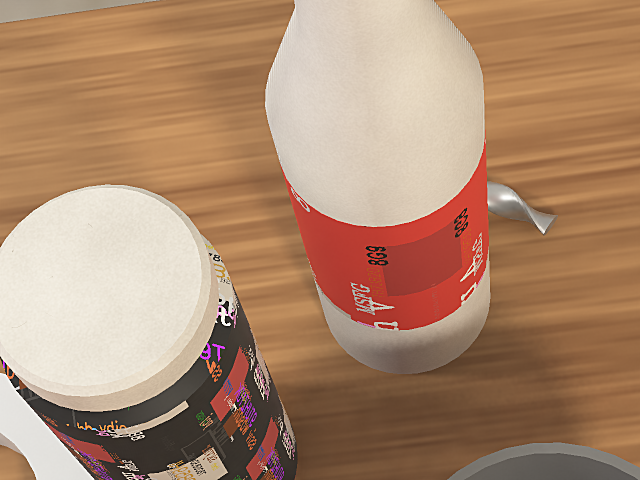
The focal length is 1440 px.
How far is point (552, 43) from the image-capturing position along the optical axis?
55.6 cm

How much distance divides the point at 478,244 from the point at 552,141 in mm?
105

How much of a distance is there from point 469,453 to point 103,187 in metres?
0.179

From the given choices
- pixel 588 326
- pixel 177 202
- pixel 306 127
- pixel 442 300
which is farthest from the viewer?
pixel 177 202

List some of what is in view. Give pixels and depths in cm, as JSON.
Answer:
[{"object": "jar", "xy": [137, 343], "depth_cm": 35.2}]

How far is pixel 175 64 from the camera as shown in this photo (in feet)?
1.879

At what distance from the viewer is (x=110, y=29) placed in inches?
23.00

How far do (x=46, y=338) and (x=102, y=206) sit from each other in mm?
38

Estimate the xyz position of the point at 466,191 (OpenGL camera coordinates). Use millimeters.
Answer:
(41, 14, -407)

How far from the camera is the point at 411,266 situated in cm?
42.6

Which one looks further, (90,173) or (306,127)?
(90,173)

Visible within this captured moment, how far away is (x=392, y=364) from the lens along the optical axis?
1.629 ft

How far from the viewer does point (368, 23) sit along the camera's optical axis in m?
0.339

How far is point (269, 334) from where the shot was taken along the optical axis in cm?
51.6

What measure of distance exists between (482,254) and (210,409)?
11.9 cm

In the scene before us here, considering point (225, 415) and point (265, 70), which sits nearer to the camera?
point (225, 415)

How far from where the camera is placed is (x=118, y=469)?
15.59 inches

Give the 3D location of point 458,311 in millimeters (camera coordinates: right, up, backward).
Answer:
(45, -23, -471)
